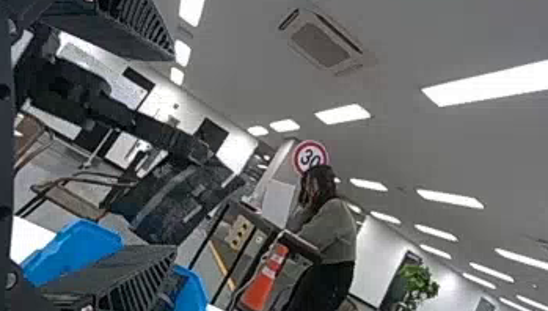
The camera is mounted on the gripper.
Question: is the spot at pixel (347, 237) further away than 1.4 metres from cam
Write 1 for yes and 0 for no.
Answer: 1

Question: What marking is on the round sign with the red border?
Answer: The number 30

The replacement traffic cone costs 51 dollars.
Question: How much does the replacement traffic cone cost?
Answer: 51 dollars

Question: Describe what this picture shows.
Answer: A tilted view of a bright indoor room with black robot parts and blue bins on the left, and a long-haired person standing near a table, an orange traffic cone and a round speed sign.

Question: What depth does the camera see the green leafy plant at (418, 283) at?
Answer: Maybe 6.65 metres.

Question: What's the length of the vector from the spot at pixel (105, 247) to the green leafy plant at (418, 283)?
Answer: roughly 7.25 metres

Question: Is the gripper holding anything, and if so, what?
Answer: Nothing that can be seen

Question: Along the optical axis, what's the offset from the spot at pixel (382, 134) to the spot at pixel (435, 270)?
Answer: It's 2.49 metres farther away.

